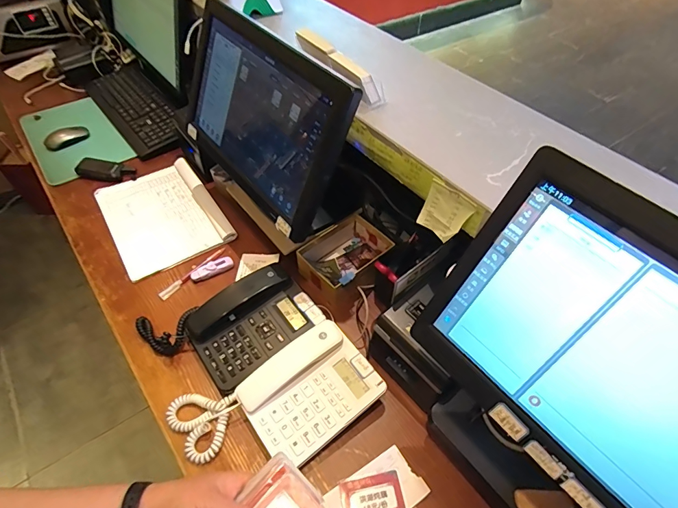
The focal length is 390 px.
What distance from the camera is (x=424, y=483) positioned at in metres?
0.553

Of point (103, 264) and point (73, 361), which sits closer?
point (103, 264)

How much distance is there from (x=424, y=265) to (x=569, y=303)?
0.859 ft

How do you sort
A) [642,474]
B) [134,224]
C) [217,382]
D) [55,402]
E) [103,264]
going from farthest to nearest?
[55,402] > [134,224] > [103,264] > [217,382] > [642,474]

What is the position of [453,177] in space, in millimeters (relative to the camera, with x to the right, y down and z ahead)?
(163, -108, 549)

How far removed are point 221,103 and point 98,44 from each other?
0.987 m

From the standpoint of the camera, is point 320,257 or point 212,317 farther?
point 320,257

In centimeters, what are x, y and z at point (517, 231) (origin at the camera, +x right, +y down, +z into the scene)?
(17.7, -2.2, 37.8)

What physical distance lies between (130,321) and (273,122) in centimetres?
45.9

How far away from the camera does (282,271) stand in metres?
0.722

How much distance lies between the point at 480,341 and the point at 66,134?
4.048 ft

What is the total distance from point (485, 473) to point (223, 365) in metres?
0.424

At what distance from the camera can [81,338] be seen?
158.5 centimetres

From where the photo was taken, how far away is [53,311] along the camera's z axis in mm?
1719

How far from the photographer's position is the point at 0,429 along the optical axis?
1469 millimetres

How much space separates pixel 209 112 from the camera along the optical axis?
78.0cm

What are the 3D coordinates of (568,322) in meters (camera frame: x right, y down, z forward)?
(0.214, 0.064, 0.355)

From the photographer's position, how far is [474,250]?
0.407 meters

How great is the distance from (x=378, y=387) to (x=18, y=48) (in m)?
1.755

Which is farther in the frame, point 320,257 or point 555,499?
point 320,257

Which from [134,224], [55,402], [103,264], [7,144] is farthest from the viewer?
[7,144]

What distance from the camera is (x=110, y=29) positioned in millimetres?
1474

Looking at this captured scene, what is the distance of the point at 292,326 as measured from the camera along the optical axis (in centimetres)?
67.6
